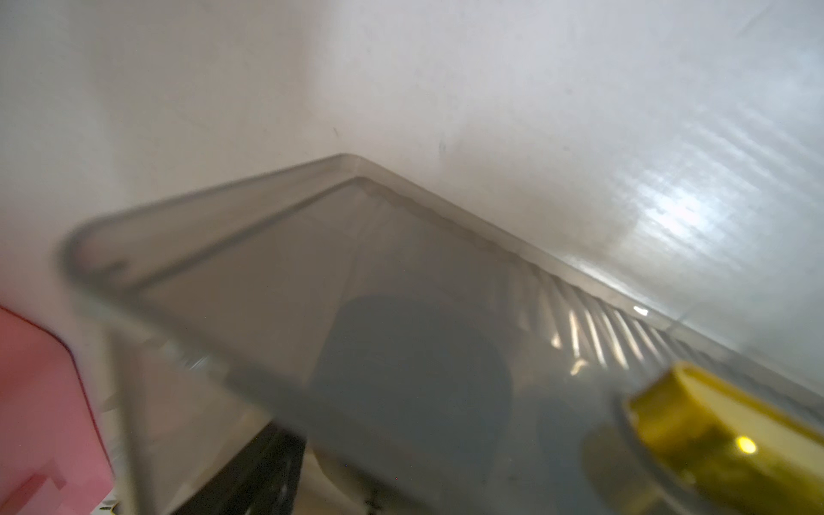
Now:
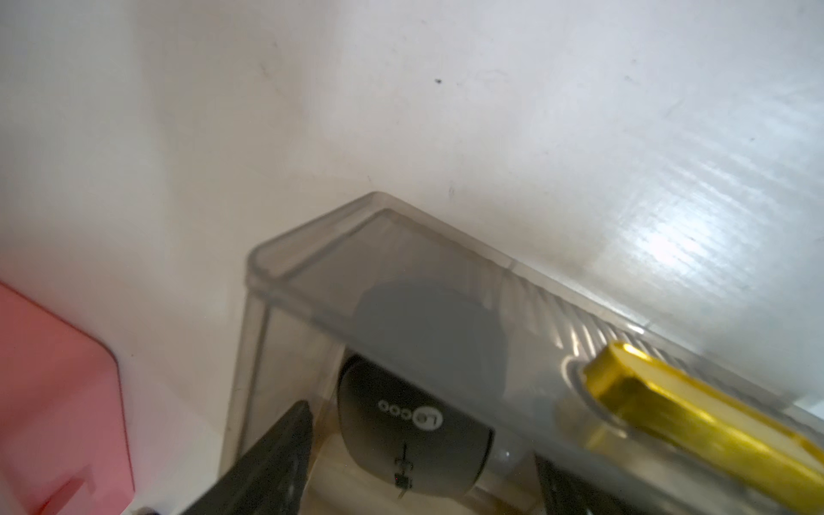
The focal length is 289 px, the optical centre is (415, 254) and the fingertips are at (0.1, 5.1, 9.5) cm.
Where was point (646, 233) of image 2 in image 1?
[678, 212]
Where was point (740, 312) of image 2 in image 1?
[802, 300]
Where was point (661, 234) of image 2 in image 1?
[697, 213]
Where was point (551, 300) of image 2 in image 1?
[570, 292]
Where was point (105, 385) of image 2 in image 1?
[59, 377]
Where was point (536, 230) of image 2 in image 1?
[547, 203]
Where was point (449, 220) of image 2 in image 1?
[439, 190]
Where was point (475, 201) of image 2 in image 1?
[472, 163]
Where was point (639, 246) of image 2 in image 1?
[671, 226]
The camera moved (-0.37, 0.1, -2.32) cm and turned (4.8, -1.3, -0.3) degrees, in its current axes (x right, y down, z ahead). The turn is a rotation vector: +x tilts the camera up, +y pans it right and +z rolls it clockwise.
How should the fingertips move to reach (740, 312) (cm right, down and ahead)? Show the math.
Same point in image 1: (802, 300)
Lens distortion: small
With the camera's turn undone = (802, 300) rotated by (-4.8, 1.3, 0.3) degrees = (828, 329)
Disparity in x = 828 - 740 = 88 px
Pixels from centre = 828 - 415 = 413 px
Depth = (focal length * move right - pixels from centre * move ahead) / disparity = (289 * (-0.37) - 413 * (-2.32)) / 88 = (-106.93 - (-958.16)) / 88 = 851.23 / 88 = 9.7 cm
Right of the camera = (x - centre x) * depth / focal length = (740 - 415) * 9.7 / 289 = 10.9 cm
Down from the camera = (y - centre y) * depth / focal length = (312 - 254) * 9.7 / 289 = 1.9 cm
Offset = (right, down, depth) - fingertips = (10.9, 1.9, 9.7) - (0.1, 5.1, 9.5) = (10.8, -3.2, 0.2) cm
If I closed now, would that point be between the fingertips? no
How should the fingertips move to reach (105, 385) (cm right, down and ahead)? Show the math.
Same point in image 1: (59, 377)
Lens distortion: small
With the camera's turn undone = (59, 377) rotated by (-4.8, 1.3, 0.3) degrees = (61, 401)
Disparity in x = 61 - 105 = -44 px
Pixels from centre = 61 - 415 = -354 px
Depth = (focal length * move right - pixels from centre * move ahead) / disparity = (289 * (-0.37) - (-354) * (-2.32)) / (-44) = (-106.93 - 821.28) / (-44) = -928.21 / (-44) = 21.1 cm
Right of the camera ~ -22.7 cm
Down from the camera ~ 9.0 cm
Offset = (right, down, depth) - fingertips = (-22.7, 9.0, 21.1) - (0.1, 5.1, 9.5) = (-22.8, 3.9, 11.6) cm
If I closed now, would that point be between the fingertips? no
